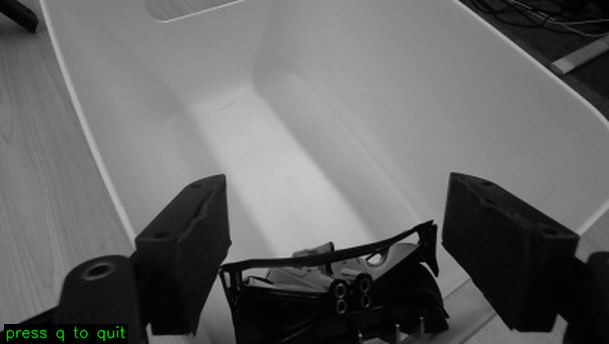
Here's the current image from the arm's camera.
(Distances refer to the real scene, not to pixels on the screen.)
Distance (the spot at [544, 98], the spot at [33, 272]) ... 33.7 cm.
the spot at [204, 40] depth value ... 27.3 cm.
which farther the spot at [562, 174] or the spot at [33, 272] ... The spot at [33, 272].
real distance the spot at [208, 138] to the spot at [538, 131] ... 24.5 cm.
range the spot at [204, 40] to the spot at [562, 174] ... 26.8 cm.
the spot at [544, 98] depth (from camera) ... 16.0 cm.
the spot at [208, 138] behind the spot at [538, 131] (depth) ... 12.5 cm.
